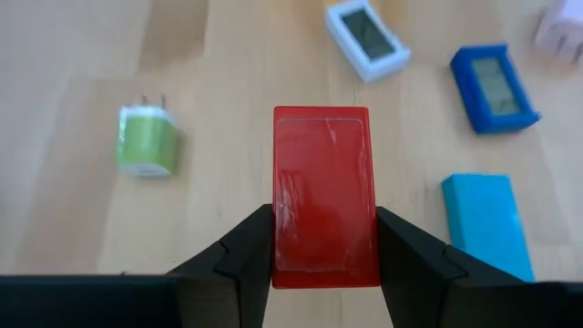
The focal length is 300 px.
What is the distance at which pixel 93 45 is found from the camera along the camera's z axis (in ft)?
0.734

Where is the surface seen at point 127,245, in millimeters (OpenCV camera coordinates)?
(-98, 46, 173)

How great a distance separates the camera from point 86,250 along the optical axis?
17.2 cm

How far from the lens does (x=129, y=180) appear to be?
187 mm

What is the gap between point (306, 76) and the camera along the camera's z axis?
215mm

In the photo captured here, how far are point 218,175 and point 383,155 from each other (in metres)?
0.109

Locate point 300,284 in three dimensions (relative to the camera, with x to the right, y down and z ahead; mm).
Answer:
(2, 36, 89)

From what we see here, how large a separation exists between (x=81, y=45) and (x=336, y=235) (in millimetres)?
248

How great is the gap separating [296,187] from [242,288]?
0.128 ft

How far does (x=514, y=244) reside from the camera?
0.521ft

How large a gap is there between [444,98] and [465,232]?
0.322 feet

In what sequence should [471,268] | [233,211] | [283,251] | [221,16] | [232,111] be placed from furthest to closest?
1. [221,16]
2. [232,111]
3. [233,211]
4. [283,251]
5. [471,268]

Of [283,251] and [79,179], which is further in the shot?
[79,179]

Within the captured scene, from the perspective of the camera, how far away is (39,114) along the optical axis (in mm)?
203

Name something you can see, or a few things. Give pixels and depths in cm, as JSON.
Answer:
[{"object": "red block", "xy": [325, 195], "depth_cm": 9.5}]

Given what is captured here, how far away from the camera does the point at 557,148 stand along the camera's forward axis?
19.6cm

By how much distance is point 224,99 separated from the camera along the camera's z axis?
20.8cm

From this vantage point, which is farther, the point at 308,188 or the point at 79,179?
the point at 79,179
